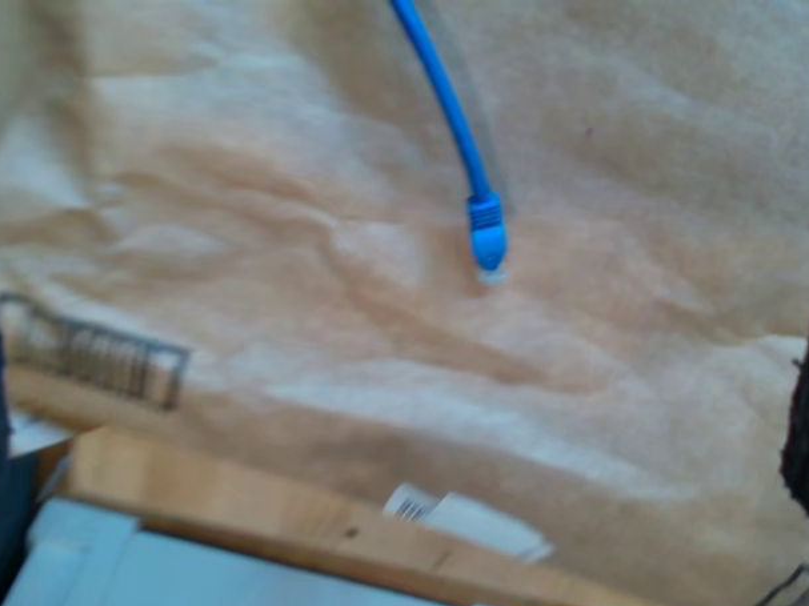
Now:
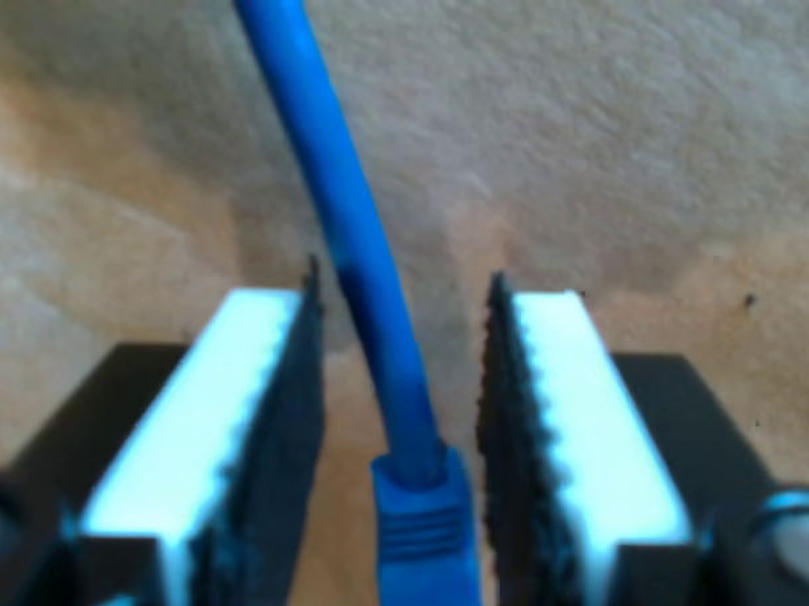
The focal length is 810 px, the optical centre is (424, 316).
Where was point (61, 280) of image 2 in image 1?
[365, 152]
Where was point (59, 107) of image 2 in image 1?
[365, 94]
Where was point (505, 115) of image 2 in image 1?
[508, 77]
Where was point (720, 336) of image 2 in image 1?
[594, 144]
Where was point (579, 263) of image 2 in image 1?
[540, 124]
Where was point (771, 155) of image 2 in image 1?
[599, 78]
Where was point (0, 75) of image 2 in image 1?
[346, 86]
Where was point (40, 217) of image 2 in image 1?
[359, 131]
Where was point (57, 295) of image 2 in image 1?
[364, 157]
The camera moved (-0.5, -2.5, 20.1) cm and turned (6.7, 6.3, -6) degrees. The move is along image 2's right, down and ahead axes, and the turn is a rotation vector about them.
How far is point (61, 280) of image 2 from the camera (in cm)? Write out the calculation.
In image 1: (365, 152)
Lens distortion: small
Without the rotation = (365, 152) rotated by (-6.7, -6.3, 6) degrees = (289, 237)
Parallax in x = 289 - 61 = 228 px
Pixels from centre = 289 - 424 = -135 px
Depth = (focal length × move right - pixels from centre × move ahead) / parallax = (810 × (-0.5) - (-135) × 20.1) / 228 = (-405 - (-2713.5)) / 228 = 2308.5 / 228 = 10.1 cm
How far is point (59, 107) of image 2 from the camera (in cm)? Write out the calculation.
In image 1: (365, 94)
Lens distortion: small
Without the rotation = (365, 94) rotated by (-6.7, -6.3, 6) degrees = (296, 181)
Parallax in x = 296 - 59 = 237 px
Pixels from centre = 296 - 424 = -128 px
Depth = (focal length × move right - pixels from centre × move ahead) / parallax = (810 × (-0.5) - (-128) × 20.1) / 237 = (-405 - (-2572.8)) / 237 = 2167.8 / 237 = 9.1 cm
